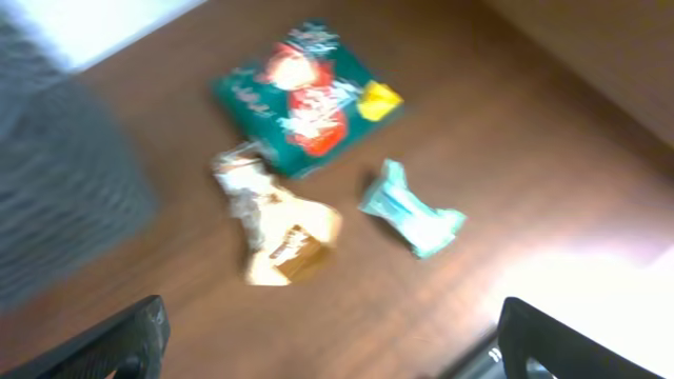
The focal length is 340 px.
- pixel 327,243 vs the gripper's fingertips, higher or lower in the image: higher
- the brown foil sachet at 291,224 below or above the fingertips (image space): above
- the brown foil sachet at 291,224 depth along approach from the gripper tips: 32.1 centimeters
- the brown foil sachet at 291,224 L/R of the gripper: left
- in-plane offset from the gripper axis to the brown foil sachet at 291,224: left 5.9 centimeters; down 16.1 centimeters
